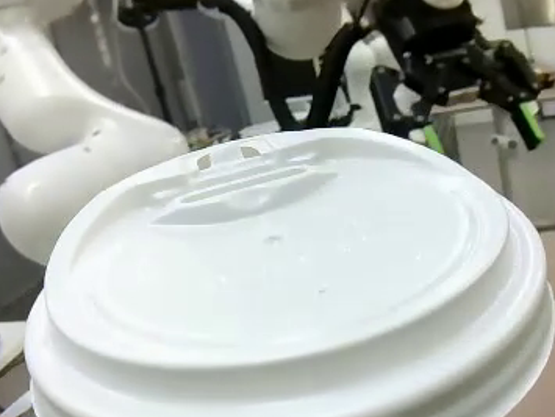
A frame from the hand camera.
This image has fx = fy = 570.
Question: Need depth of the surface at (465, 85) from the camera.
Answer: 46.9 cm

Question: What is the depth value of the surface at (551, 250)?
Answer: 65.0 cm

Question: Can you tell me whether the surface at (10, 46) or the surface at (2, 359) is closer to the camera?
Answer: the surface at (10, 46)

Question: How far does the surface at (36, 166) lie from the point of view of this shot?
Answer: 57.6 cm

Question: Depth of the surface at (540, 405) from the viewer?
Answer: 39.6 cm

Question: Need depth of the surface at (121, 19) from the camera.
Answer: 200.2 cm

